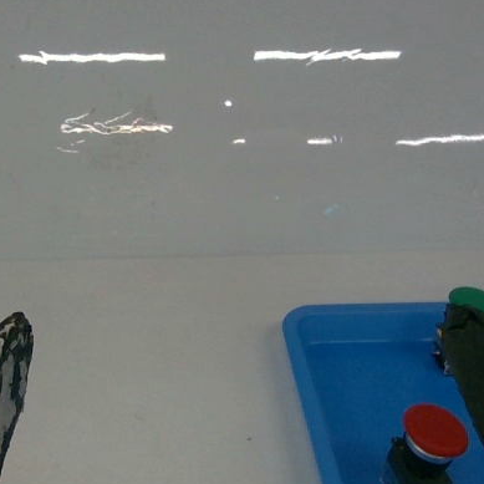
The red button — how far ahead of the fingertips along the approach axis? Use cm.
12.5 centimeters
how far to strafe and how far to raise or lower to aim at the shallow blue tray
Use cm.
14.4 centimeters to the right; 27.8 centimeters down
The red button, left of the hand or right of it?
right
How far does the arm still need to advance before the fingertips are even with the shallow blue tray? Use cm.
24.8 centimeters
